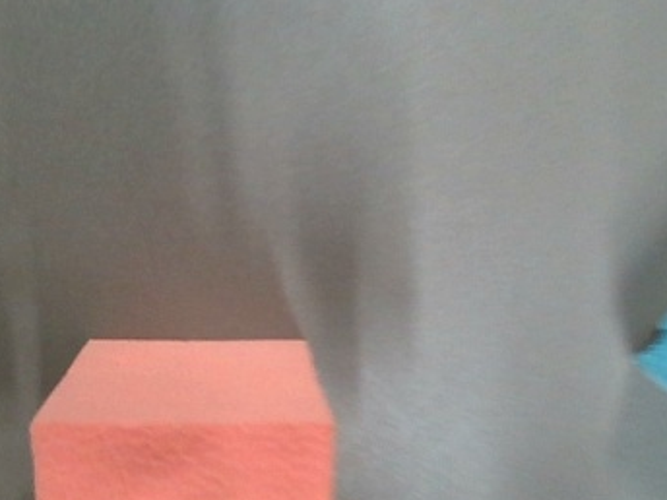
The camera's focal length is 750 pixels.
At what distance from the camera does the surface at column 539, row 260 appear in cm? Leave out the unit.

21.0

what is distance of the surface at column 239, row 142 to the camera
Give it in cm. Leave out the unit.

19.6

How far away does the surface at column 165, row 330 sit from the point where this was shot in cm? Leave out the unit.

19.9

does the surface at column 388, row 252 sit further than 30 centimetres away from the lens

No.

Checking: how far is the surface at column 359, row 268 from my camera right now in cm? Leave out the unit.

20.4

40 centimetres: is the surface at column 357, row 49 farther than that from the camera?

No.

